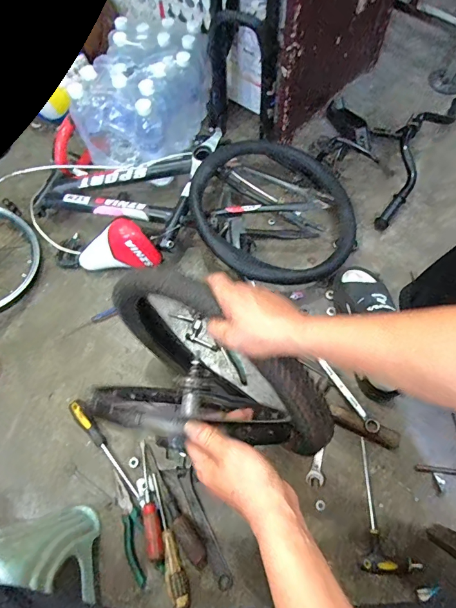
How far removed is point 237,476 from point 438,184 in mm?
905

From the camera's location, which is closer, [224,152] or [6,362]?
[6,362]

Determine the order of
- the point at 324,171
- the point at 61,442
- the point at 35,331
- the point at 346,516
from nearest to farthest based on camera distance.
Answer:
the point at 346,516 → the point at 61,442 → the point at 35,331 → the point at 324,171

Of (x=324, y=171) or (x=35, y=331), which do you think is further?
(x=324, y=171)

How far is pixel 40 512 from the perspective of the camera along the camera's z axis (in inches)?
27.74

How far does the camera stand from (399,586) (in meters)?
0.631

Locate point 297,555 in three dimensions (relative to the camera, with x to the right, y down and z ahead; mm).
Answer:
(60, 216, 335)

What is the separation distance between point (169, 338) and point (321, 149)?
2.141 ft

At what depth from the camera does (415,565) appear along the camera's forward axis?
2.095 ft

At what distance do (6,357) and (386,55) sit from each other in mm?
1252

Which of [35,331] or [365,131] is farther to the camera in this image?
[365,131]

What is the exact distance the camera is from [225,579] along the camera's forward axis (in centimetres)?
64.9

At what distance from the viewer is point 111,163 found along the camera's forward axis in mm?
990

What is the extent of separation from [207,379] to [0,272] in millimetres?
599

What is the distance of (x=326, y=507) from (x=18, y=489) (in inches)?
22.08

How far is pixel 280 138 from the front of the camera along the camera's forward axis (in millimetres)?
1004

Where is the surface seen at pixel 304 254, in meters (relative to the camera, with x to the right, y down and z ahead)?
(0.178, -0.116, 0.907)

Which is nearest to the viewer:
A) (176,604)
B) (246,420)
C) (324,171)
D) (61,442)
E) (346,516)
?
(246,420)

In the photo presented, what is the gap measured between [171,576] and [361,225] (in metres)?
0.810

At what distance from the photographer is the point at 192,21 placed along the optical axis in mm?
952

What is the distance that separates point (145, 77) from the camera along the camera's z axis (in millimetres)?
869

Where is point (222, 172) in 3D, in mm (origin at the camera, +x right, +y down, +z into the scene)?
(-13, -312, 928)

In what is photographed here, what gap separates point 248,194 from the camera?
951mm
